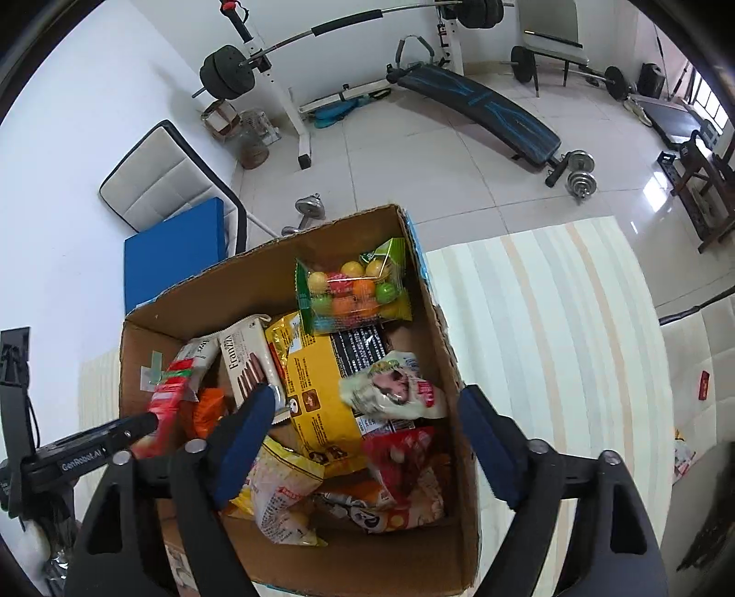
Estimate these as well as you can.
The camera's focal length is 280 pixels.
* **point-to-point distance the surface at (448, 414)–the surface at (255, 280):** 192 millimeters.
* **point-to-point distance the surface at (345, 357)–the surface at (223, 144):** 1806 millimeters.
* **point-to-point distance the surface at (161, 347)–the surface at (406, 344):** 304 millimeters.
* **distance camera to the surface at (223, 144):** 1378 millimeters.
